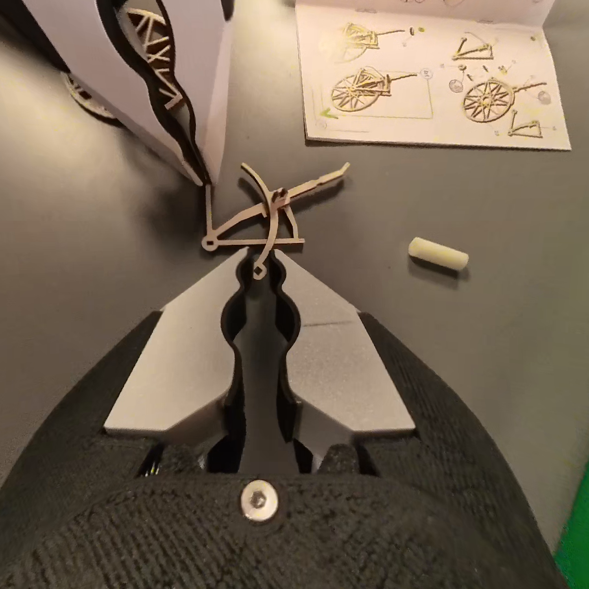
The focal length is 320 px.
The z-distance from the camera to the point at (56, 87) is 5.6 inches.
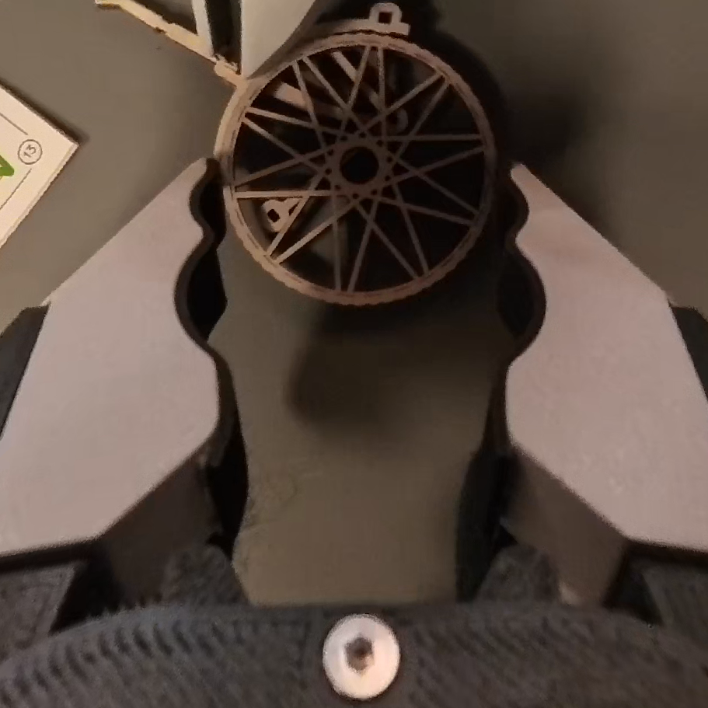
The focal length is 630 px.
The z-distance from the camera to the point at (615, 78) is 5.7 inches.
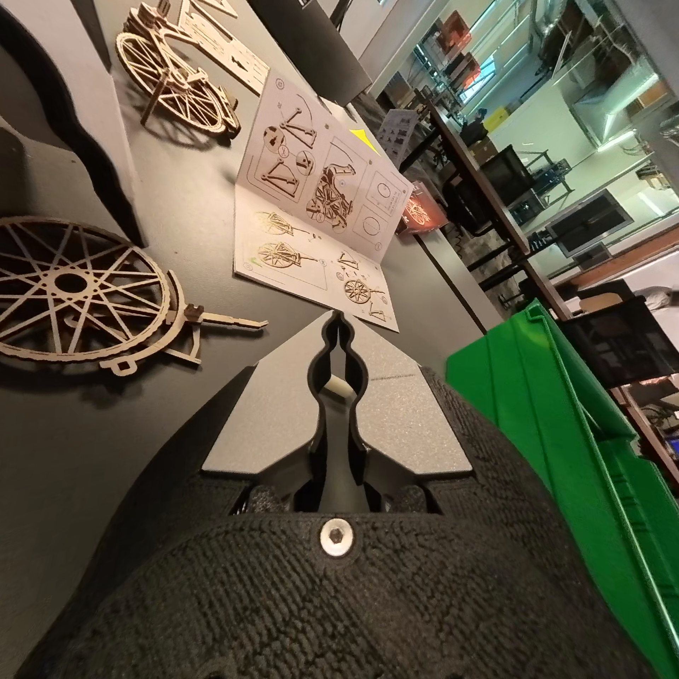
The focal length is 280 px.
The z-distance from the camera to the point at (39, 320) is 3.9 inches.
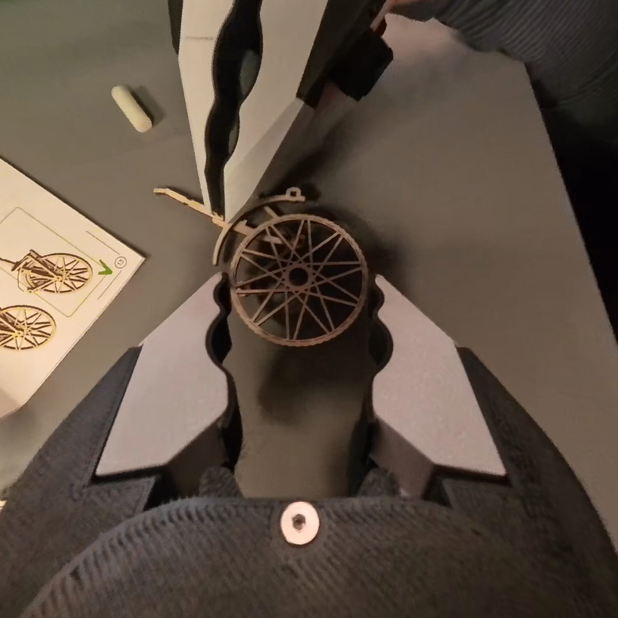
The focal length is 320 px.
The z-distance from the camera to the point at (293, 392) is 5.9 inches.
